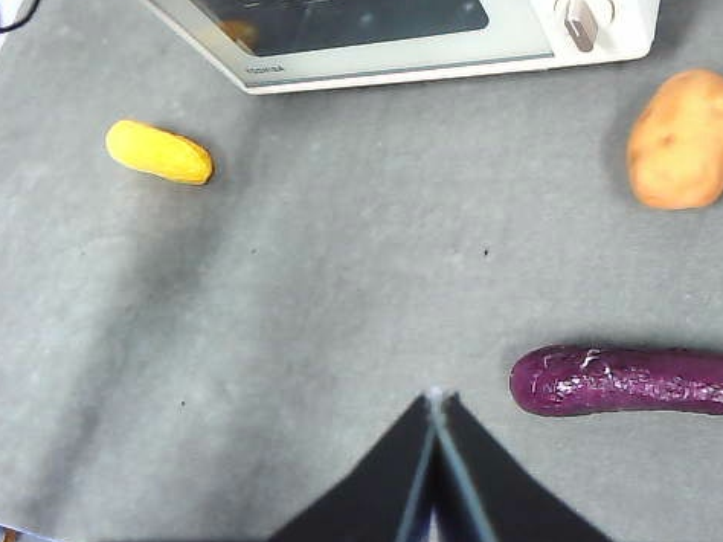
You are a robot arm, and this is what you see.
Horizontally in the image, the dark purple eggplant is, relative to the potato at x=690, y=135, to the left.
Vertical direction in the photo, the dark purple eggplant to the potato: up.
